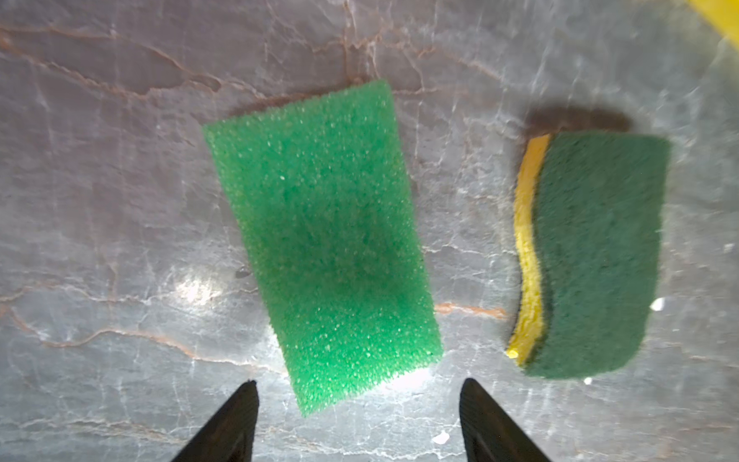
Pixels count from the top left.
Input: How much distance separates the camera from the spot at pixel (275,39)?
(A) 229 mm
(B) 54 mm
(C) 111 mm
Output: (C)
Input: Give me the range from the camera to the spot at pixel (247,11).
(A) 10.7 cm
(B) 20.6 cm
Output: (A)
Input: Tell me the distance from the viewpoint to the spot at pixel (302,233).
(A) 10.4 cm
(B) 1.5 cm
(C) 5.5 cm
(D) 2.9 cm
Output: (A)
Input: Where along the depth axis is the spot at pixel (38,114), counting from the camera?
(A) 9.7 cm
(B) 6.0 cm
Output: (A)
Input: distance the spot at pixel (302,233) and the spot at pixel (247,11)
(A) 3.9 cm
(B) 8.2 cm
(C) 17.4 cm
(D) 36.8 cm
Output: (B)
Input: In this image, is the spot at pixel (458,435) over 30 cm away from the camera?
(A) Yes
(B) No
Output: (B)
